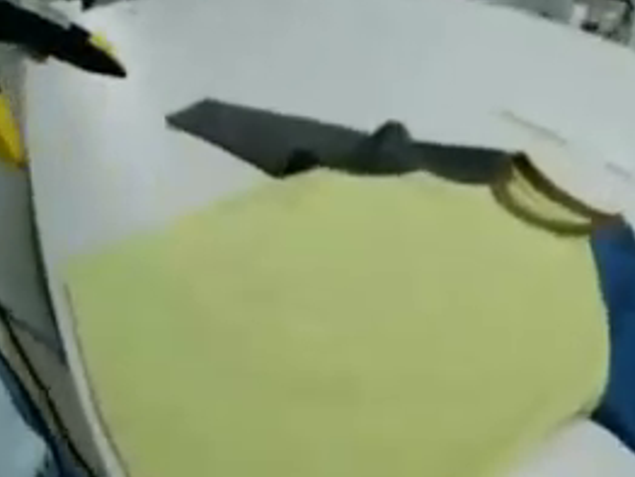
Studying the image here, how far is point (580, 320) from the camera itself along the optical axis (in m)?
0.33

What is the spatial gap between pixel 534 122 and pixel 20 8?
1.956 feet

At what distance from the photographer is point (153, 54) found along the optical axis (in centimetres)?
99.6

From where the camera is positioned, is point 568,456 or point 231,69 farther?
point 231,69

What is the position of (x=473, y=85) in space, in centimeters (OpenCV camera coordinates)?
(22.8, -23.6, 73.1)

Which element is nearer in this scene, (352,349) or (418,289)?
(352,349)

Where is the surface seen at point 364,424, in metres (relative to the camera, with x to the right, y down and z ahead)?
(0.024, 0.106, 0.279)

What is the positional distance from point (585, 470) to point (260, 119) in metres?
0.55

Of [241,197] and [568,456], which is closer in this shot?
[568,456]

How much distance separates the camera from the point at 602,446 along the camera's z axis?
25.3 cm

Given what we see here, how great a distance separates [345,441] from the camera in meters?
0.27

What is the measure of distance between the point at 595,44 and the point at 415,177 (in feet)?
2.61

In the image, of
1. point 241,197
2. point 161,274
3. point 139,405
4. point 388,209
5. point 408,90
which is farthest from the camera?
point 408,90

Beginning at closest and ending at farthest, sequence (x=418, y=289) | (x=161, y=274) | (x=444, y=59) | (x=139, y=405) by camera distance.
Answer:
1. (x=139, y=405)
2. (x=418, y=289)
3. (x=161, y=274)
4. (x=444, y=59)

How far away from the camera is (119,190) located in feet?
1.77

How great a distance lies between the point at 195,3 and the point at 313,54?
80.4 cm

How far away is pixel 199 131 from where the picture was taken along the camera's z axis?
0.63m

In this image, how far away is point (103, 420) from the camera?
1.000ft

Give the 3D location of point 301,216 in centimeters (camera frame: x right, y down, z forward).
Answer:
(-1.4, -2.0, 46.2)

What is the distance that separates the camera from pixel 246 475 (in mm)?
266

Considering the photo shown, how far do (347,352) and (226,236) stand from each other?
0.17 metres

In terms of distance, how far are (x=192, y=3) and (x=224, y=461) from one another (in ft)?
5.04

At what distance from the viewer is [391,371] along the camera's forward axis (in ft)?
1.02
